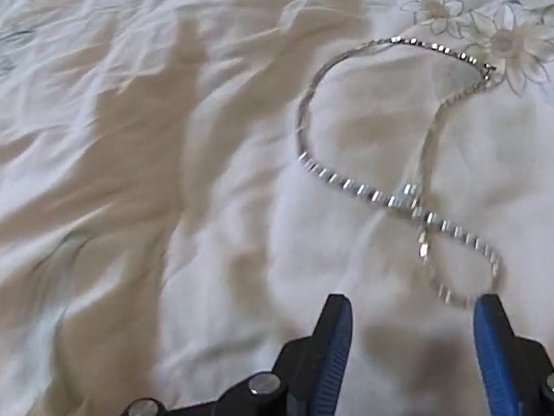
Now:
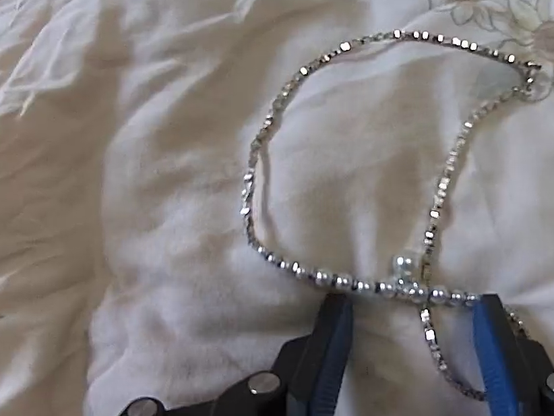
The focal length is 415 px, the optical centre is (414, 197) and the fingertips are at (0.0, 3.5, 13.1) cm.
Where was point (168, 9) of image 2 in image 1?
[232, 23]
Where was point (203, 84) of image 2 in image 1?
[260, 75]
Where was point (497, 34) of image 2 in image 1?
[463, 41]
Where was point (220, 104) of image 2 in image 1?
[272, 89]
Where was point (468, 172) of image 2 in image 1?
[445, 132]
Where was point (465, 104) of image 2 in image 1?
[440, 87]
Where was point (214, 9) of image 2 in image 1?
[265, 25]
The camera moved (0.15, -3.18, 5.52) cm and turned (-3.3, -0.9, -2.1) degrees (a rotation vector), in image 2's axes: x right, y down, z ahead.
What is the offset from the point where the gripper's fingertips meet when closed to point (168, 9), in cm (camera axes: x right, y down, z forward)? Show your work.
In image 1: (232, 23)
Lens distortion: too large to triangulate
Estimated depth ~ 11.1 cm
Right of the camera ~ -8.3 cm
Down from the camera ~ -6.3 cm
From the fingertips = (right, down, depth) - fingertips = (-8.3, -6.3, 11.1) - (0.0, 3.5, 13.1) = (-8.3, -9.8, -2.0) cm
Between the fingers? no
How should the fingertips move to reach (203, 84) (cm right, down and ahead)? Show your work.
In image 1: (260, 75)
Lens distortion: too large to triangulate
Estimated depth ~ 11.3 cm
Right of the camera ~ -6.5 cm
Down from the camera ~ -3.5 cm
From the fingertips = (right, down, depth) - fingertips = (-6.5, -3.5, 11.3) - (0.0, 3.5, 13.1) = (-6.5, -7.0, -1.8) cm
Between the fingers? no
